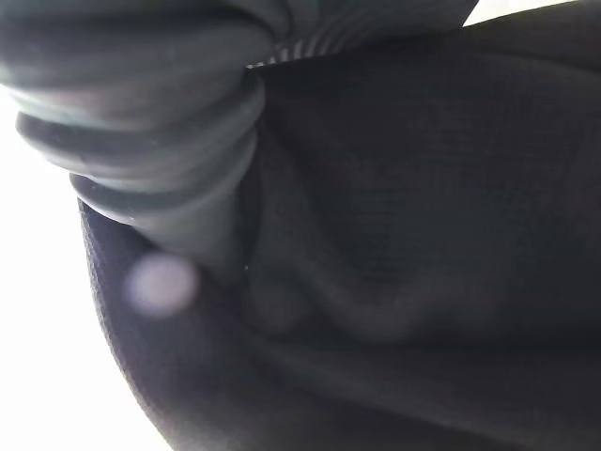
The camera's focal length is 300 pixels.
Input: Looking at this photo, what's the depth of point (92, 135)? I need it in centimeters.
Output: 5.9 cm
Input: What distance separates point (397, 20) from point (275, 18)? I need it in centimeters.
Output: 5.3 cm
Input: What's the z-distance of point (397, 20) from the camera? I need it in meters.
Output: 0.089 m
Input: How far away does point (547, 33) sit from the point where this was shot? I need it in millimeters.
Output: 90 mm
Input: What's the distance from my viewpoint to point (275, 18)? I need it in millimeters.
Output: 57 mm
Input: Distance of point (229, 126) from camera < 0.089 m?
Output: yep
